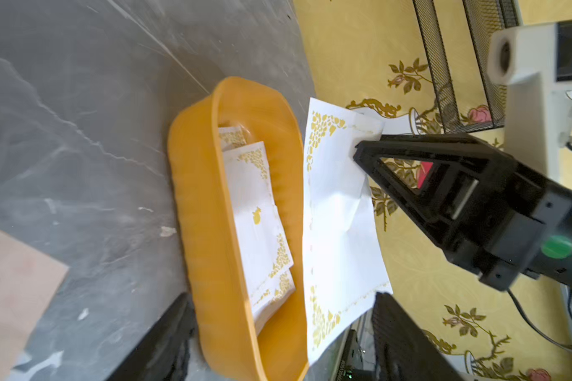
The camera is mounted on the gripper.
**Question:** gripper pushed 4.3 centimeters where it points... still short of the stationery paper seen at (343, 264)? Write 1 for yes and 0 for no.
**Answer:** 1

**Question:** What is the forward (approach-axis) distance from the jaw tips to the shallow mustard-yellow plastic tray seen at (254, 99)?
**Answer:** about 21.2 centimeters

**Question:** Give the two-axis move, ignoring depth, that centers the gripper on the shallow mustard-yellow plastic tray.
**Answer:** left by 2.6 centimeters, up by 0.1 centimeters

**Question:** How far across, left or right, is the stationery paper seen at (343, 264) from the jaws?
**Answer:** right by 4.7 centimeters

